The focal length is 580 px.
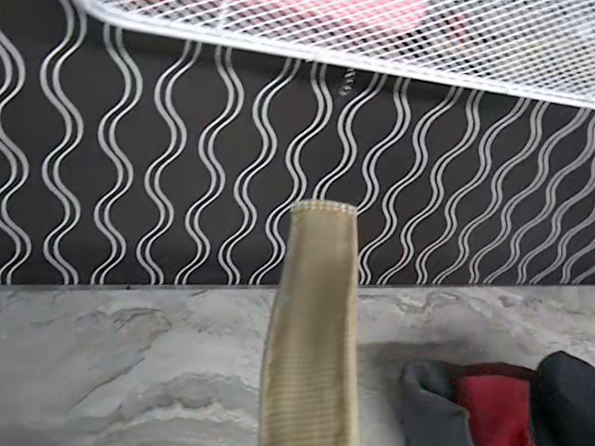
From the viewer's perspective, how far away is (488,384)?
47.2 cm

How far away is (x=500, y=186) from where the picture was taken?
648 mm

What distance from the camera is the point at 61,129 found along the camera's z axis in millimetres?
477

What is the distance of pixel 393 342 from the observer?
0.615m

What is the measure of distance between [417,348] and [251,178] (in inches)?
9.76

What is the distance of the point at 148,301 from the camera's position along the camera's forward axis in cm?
56.3

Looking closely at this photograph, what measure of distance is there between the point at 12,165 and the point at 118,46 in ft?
0.415

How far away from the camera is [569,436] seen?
414mm

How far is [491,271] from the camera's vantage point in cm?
74.6

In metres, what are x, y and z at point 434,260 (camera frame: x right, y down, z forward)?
(0.166, 0.044, 0.699)

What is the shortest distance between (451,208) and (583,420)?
0.921 feet

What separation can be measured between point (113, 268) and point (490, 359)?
41.4 cm

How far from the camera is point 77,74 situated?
1.491 feet

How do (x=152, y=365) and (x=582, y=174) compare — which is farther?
(x=582, y=174)

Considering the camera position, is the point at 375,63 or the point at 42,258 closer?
the point at 375,63

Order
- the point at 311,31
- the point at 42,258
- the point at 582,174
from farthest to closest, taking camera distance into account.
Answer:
1. the point at 582,174
2. the point at 42,258
3. the point at 311,31

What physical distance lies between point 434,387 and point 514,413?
76 mm

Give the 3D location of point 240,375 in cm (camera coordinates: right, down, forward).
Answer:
(-5.3, 13.3, 53.1)

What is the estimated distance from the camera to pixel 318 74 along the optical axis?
0.507 meters

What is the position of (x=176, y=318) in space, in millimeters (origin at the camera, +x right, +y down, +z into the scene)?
(-115, 87, 556)

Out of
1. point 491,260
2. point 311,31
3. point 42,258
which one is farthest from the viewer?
point 491,260

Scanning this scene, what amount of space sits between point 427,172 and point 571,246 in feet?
0.933

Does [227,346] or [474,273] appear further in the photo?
[474,273]
